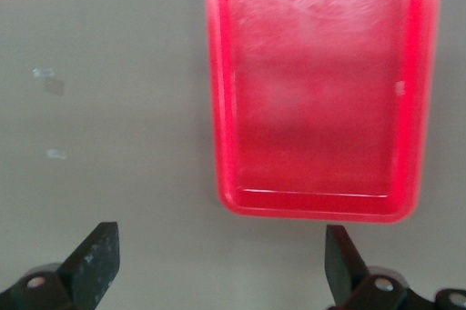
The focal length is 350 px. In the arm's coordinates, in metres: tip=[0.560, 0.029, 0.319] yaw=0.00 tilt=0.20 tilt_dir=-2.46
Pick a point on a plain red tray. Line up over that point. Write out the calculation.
Plain red tray: at (322, 45)
Spot straight below the gripper: (276, 90)
Gap right in the picture ≈ 0.059 m
Gap up in the picture ≈ 0.061 m
Picture right, in the arm's axes = (cos(yaw), sin(yaw)) = (cos(0.00), sin(0.00)) = (1.000, 0.000)
Picture up, in the arm's axes = (-sin(yaw), cos(yaw)) = (0.000, 1.000)
Move = gap right · picture right + gap up · picture up = 0.059 · (1.000, 0.000) + 0.061 · (0.000, 1.000) = (0.059, 0.061) m
Goal = tip + move = (0.560, 0.029) + (0.059, 0.061) = (0.619, 0.090) m
Distance to move = √(0.059² + 0.061²) = 0.085 m
Lined up to begin with (within 0.02 m)? 0.085 ≥ 0.02, so no
